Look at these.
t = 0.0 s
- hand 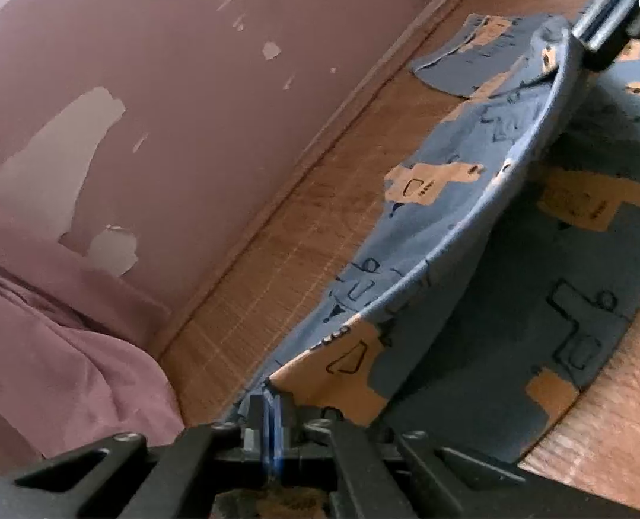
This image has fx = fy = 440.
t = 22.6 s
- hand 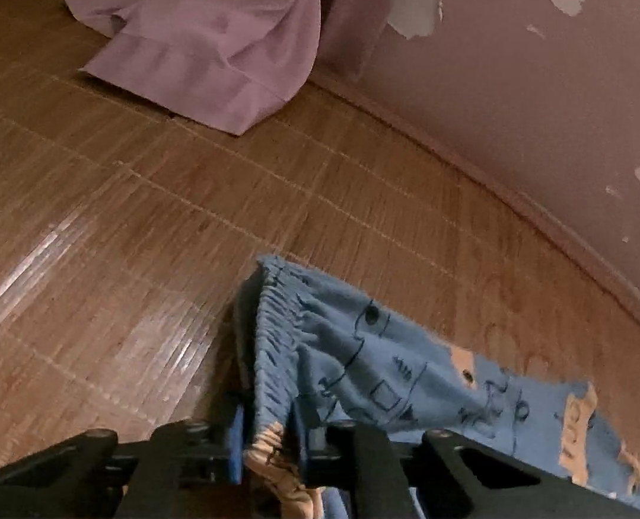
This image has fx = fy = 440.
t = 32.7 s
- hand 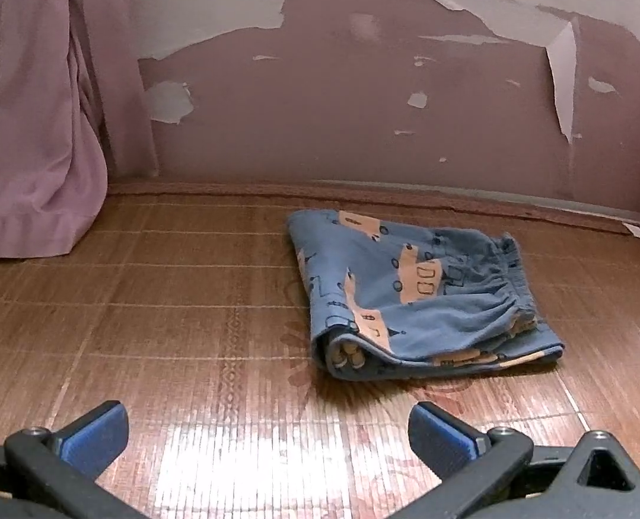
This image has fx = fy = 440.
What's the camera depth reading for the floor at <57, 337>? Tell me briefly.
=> Maybe 28.7 cm.
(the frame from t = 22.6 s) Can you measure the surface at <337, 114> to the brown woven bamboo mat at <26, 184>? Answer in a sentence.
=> That's roughly 27.3 cm.
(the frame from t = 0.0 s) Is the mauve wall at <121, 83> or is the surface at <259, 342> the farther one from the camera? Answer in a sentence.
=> The mauve wall at <121, 83> is deeper.
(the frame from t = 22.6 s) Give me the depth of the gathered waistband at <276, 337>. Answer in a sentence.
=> It's 15.6 cm away.
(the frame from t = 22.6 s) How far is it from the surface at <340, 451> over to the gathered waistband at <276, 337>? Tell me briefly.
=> Estimated: 6.7 cm.
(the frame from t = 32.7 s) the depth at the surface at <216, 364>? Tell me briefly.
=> 29.2 cm from the camera.
